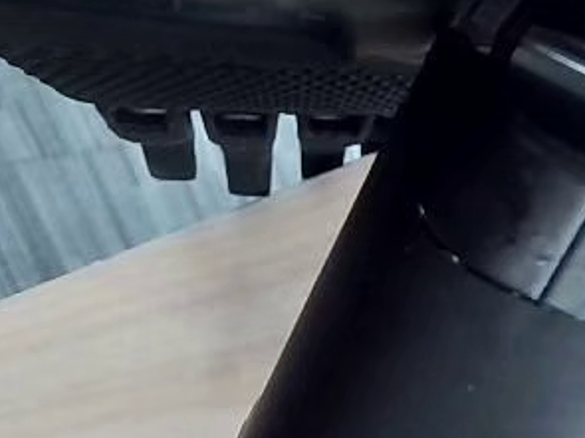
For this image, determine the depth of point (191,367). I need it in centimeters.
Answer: 25.2 centimeters
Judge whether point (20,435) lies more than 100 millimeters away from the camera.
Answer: Yes
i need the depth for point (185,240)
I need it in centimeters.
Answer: 24.7 centimeters
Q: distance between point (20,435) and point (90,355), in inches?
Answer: 2.9 inches
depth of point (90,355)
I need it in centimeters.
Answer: 27.3 centimeters
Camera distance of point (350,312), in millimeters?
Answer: 57 millimeters
